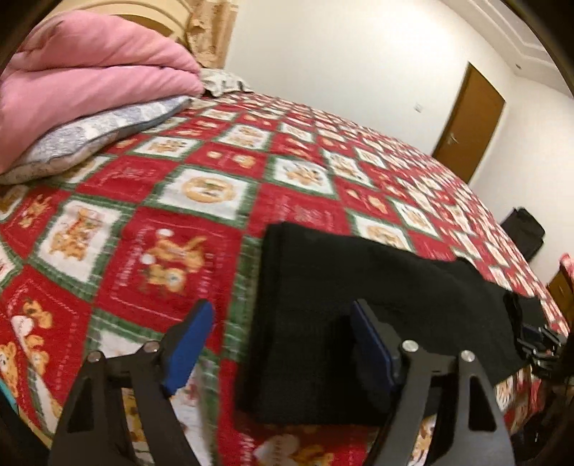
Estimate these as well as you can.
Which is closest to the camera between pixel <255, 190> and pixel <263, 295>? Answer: pixel <263, 295>
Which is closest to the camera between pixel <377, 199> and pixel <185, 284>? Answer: pixel <185, 284>
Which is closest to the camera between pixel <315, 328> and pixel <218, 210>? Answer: pixel <315, 328>
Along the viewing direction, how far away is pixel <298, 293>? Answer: roughly 12.5 centimetres
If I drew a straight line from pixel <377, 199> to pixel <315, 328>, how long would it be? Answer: roughly 26.0 centimetres
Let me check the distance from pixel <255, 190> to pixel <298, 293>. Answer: roughly 13.4 centimetres
